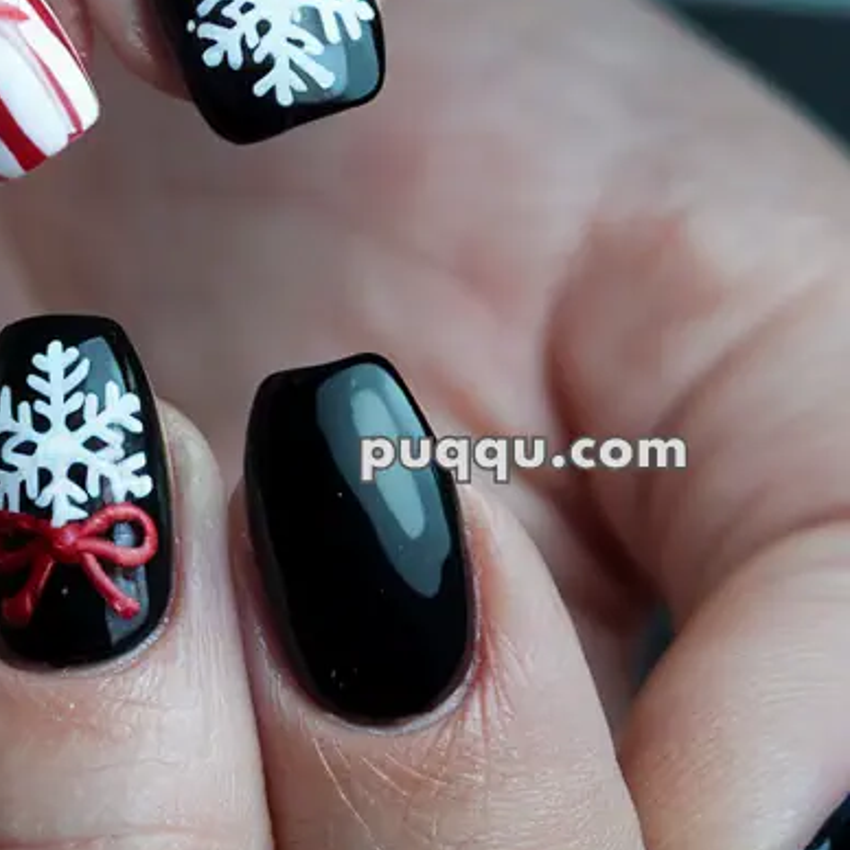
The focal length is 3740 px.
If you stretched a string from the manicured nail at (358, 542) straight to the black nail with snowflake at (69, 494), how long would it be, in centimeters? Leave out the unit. 1.3
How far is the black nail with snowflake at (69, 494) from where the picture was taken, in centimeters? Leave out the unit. 16.3
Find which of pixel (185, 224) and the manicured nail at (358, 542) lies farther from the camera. pixel (185, 224)
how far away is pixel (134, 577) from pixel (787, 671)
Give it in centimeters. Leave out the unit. 2.9
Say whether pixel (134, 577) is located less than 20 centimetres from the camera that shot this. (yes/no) Yes.
